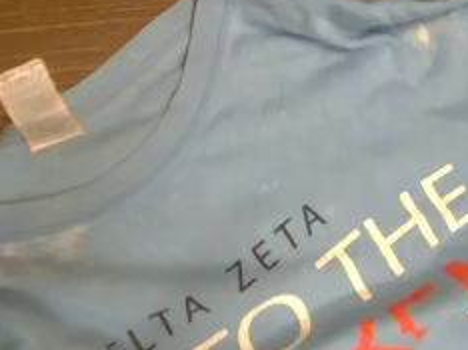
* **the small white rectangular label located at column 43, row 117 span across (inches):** 1
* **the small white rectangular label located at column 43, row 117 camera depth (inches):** 13
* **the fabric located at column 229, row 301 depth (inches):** 13
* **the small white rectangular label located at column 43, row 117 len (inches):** 2
